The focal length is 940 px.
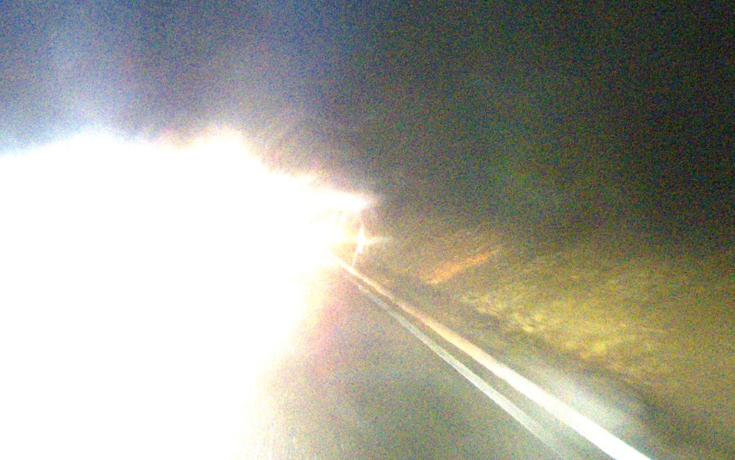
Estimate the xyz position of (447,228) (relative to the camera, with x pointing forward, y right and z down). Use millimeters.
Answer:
(31599, 2654, -66)

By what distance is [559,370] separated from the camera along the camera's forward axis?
8.66 m

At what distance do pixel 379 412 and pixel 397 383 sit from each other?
130 centimetres

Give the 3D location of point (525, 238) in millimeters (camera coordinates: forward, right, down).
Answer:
(20346, 3352, 167)

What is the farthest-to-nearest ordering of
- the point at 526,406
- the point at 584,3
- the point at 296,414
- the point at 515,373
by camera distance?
the point at 584,3 > the point at 515,373 > the point at 526,406 > the point at 296,414

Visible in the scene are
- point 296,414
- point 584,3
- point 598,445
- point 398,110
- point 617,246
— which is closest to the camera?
point 598,445

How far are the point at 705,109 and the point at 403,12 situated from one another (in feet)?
58.6

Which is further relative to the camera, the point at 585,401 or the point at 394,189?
the point at 394,189

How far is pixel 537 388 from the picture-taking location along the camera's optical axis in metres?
8.36

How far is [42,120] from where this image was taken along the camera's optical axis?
5733 centimetres

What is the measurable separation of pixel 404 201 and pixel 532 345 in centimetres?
4639

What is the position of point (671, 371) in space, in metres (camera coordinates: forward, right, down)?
(8.55, 2.69, 1.19)

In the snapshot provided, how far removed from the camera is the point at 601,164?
19471 millimetres

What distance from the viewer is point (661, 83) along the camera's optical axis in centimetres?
1802

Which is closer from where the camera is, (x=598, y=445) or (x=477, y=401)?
(x=598, y=445)

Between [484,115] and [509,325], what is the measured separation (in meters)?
18.5

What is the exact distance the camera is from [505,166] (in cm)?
2871

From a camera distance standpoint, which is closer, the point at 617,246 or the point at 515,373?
the point at 515,373

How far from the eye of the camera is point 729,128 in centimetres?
1555

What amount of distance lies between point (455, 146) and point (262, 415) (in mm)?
28808

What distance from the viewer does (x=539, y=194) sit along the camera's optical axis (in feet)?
82.0

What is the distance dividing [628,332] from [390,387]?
117 inches

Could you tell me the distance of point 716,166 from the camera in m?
15.4
